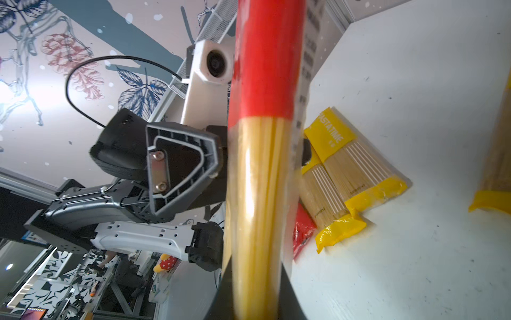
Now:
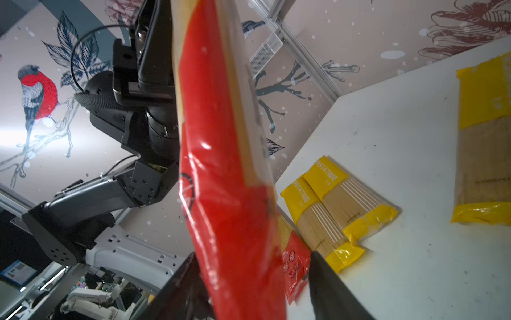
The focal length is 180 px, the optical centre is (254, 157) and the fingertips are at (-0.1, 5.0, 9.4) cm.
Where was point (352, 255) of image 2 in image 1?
[352, 227]
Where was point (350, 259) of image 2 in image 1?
[350, 231]
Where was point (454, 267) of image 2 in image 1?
[460, 254]
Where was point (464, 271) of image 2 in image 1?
[471, 259]
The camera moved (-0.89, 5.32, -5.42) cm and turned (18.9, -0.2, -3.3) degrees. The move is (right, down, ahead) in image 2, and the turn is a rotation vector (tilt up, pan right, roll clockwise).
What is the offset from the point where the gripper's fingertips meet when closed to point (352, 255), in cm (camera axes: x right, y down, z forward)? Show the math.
Match in image 1: (352, 227)
Lens distortion: small
Without the rotation = (352, 227) rotated by (-18.9, 0.2, 3.3) degrees = (368, 317)
Parallax in y = 317 - 255 = 62 px
Pixels from centre = 317 - 157 = 160 px
Depth = (focal length × move down - pixels from centre × move ahead) / parallax = (180 × 5.32 - 160 × (-5.42)) / 62 = (957.6 - (-867.2)) / 62 = 1824.8 / 62 = 29.4 cm
Right of the camera ≈ 16.0 cm
Down from the camera ≈ 15.0 cm
From the fingertips = (right, down, depth) - fingertips = (16.0, 15.0, 29.4) - (-0.1, 5.0, 9.4) = (16.1, 10.0, 20.0) cm
If I closed now, would that point be between the fingertips? no
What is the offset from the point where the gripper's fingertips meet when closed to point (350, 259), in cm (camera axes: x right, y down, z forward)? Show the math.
Match in image 1: (350, 231)
Lens distortion: small
Without the rotation = (350, 231) rotated by (-18.9, 0.2, 3.3) degrees = (366, 323)
Parallax in y = 323 - 259 = 64 px
Pixels from centre = 323 - 157 = 166 px
Depth = (focal length × move down - pixels from centre × move ahead) / parallax = (180 × 5.32 - 166 × (-5.42)) / 64 = (957.6 - (-899.72)) / 64 = 1857.32 / 64 = 29.0 cm
Right of the camera ≈ 15.5 cm
Down from the camera ≈ 15.4 cm
From the fingertips = (right, down, depth) - fingertips = (15.5, 15.4, 29.0) - (-0.1, 5.0, 9.4) = (15.6, 10.4, 19.6) cm
If I closed now, would that point be between the fingertips? no
